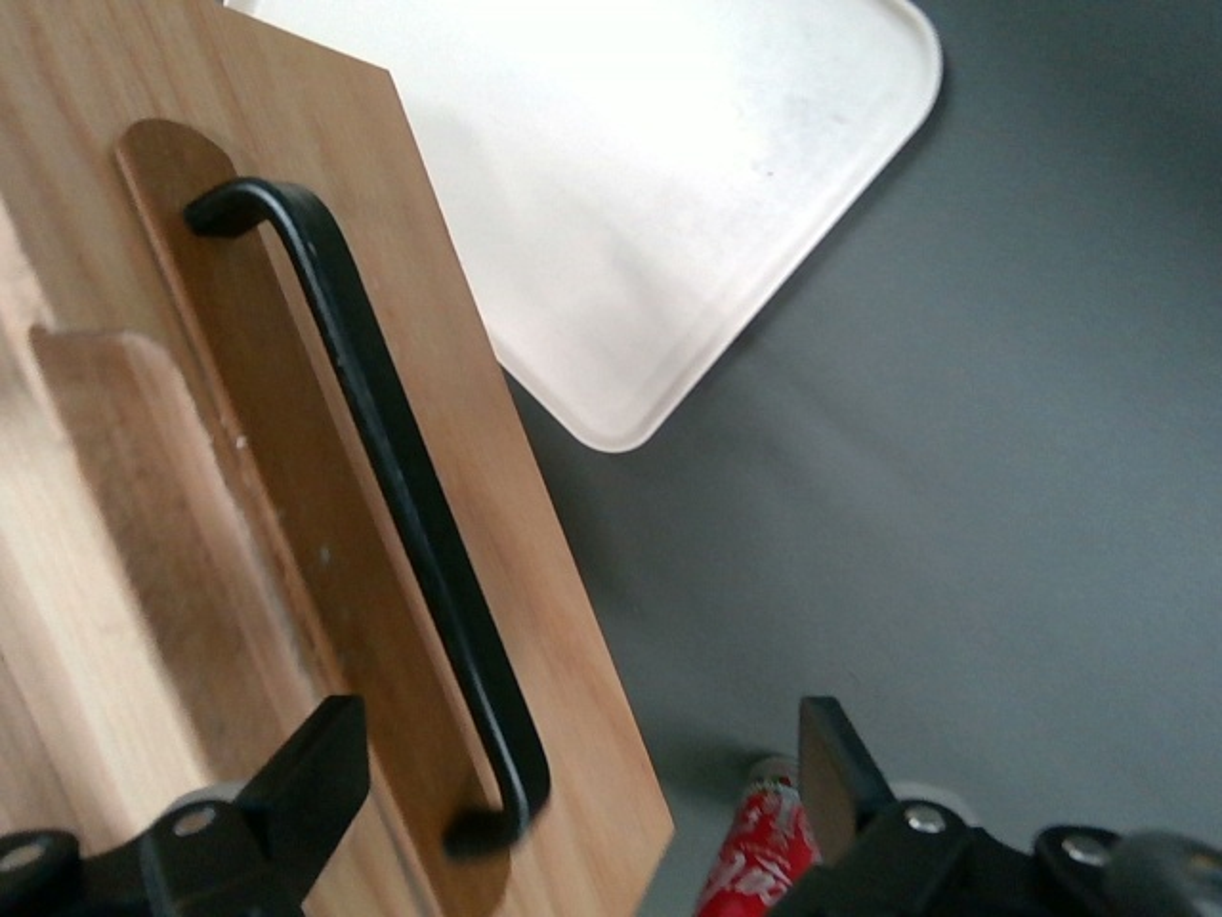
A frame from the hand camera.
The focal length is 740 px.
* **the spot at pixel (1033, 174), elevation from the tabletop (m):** 0.000
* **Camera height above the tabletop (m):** 0.390
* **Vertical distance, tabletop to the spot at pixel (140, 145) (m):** 0.270
